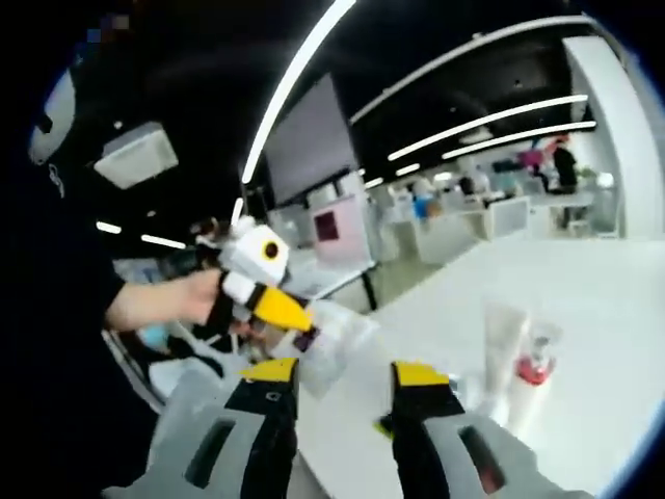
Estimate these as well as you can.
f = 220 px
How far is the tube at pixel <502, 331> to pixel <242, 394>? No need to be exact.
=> Roughly 23 centimetres.
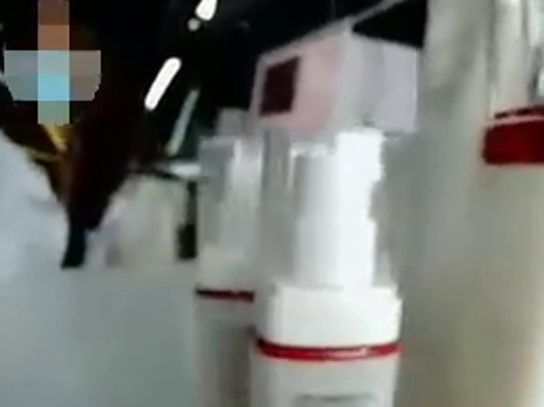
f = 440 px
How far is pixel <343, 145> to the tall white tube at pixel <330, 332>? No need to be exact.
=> Roughly 3 centimetres.
